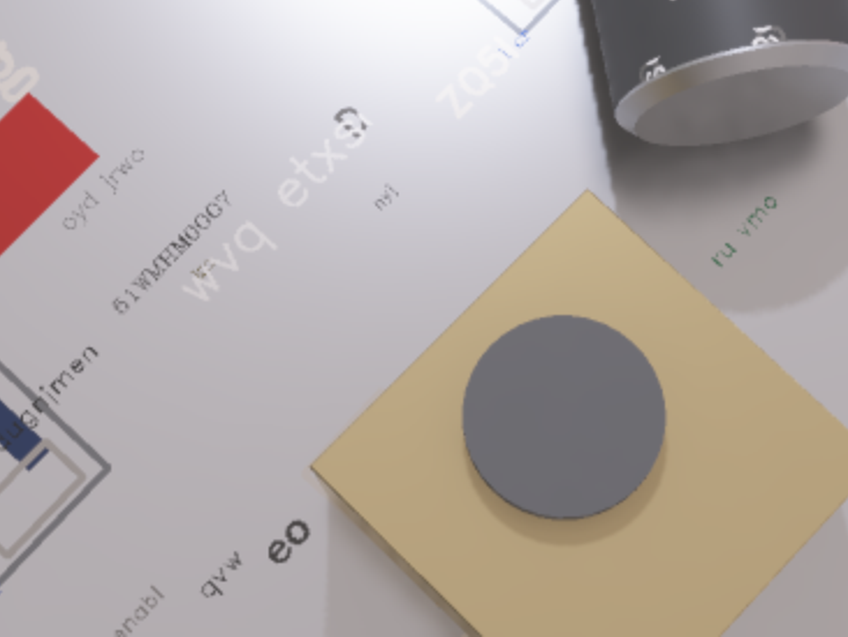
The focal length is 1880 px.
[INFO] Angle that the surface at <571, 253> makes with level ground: 0 degrees
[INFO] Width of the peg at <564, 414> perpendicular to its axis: 5 centimeters
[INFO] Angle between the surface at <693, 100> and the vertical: 0 degrees
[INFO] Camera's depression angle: 78 degrees
